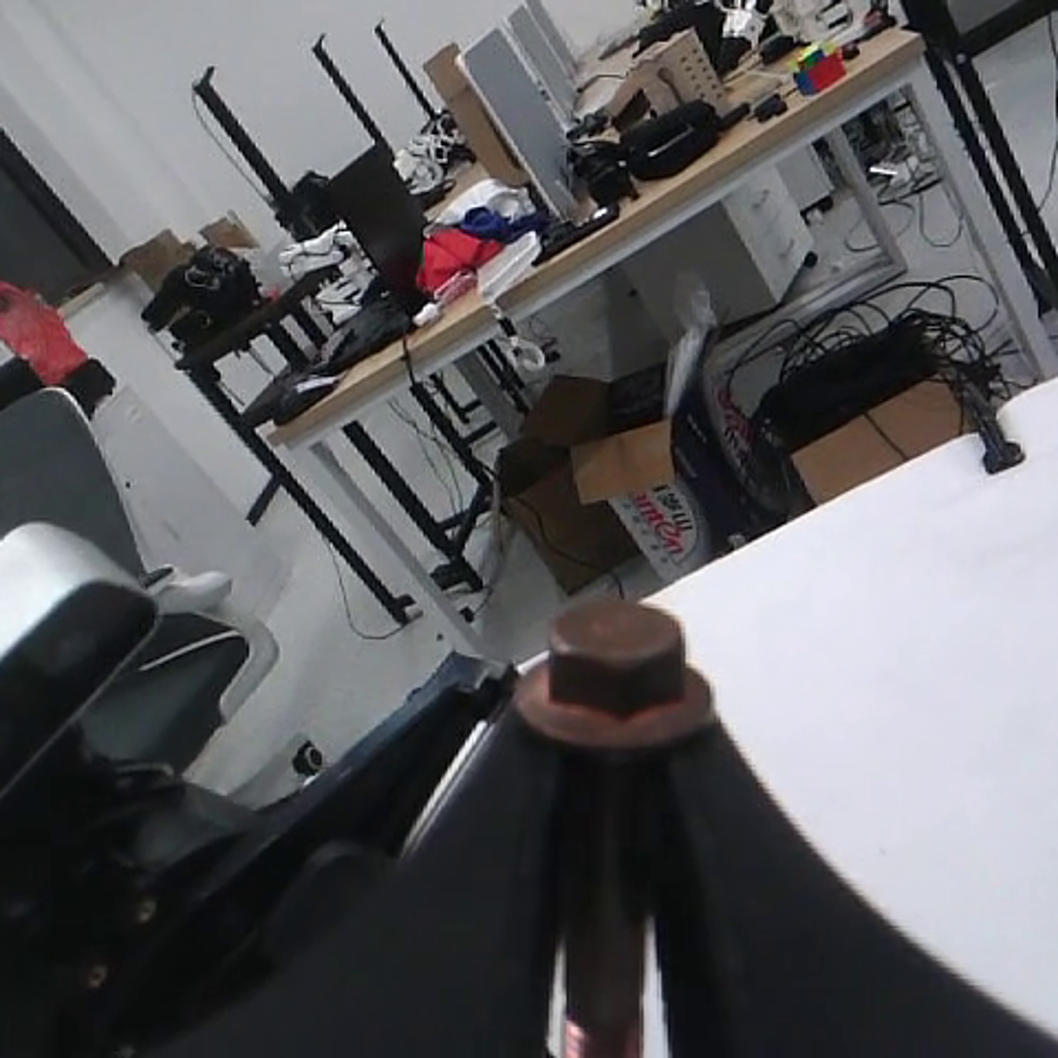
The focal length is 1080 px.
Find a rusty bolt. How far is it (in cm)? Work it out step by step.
Location: (600, 691)
Opposite edges: (527, 674), (697, 674)
Apparent size = 697 - 527 = 170 px
Physical size ~ 1.8 cm
Depth = focal length * physical size / apparent size = 1080 * 1.8 / 170 = 11.4 cm
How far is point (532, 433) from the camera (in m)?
2.294
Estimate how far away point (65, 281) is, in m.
4.378
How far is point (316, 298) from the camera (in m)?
2.448
